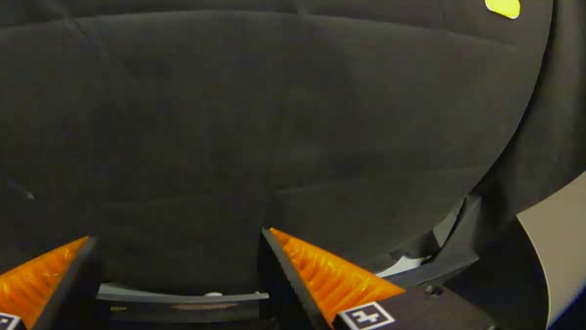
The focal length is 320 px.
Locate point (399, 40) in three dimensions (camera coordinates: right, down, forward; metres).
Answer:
(0.196, -0.217, 0.472)

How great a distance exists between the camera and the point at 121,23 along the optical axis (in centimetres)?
30.7

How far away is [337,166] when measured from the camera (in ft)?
1.917

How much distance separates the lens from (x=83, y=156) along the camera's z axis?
40.1 centimetres

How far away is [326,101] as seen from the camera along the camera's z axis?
1.620 feet

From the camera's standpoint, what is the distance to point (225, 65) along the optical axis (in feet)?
1.300

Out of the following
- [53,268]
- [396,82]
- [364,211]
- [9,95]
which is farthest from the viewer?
[364,211]

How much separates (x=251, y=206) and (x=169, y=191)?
15.4 centimetres

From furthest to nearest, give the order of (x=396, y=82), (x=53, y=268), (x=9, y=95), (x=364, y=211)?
(x=364, y=211)
(x=396, y=82)
(x=9, y=95)
(x=53, y=268)

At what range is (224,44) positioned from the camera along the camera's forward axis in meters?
0.377

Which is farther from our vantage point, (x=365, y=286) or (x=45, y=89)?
(x=45, y=89)

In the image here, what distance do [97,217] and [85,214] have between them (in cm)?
2.2

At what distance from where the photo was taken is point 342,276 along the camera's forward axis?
117 mm

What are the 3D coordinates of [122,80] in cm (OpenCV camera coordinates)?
(-22.0, -12.6, 35.4)

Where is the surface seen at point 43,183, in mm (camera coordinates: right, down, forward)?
(-397, 53, 401)

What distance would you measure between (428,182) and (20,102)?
834mm

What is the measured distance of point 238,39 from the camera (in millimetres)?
380

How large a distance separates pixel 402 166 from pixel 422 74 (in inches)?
8.68

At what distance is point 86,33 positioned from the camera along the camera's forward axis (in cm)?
29.6

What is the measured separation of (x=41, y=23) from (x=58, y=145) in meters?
0.216

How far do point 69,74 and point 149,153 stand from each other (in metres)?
0.181

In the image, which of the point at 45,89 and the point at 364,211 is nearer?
the point at 45,89

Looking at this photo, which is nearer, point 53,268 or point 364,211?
point 53,268
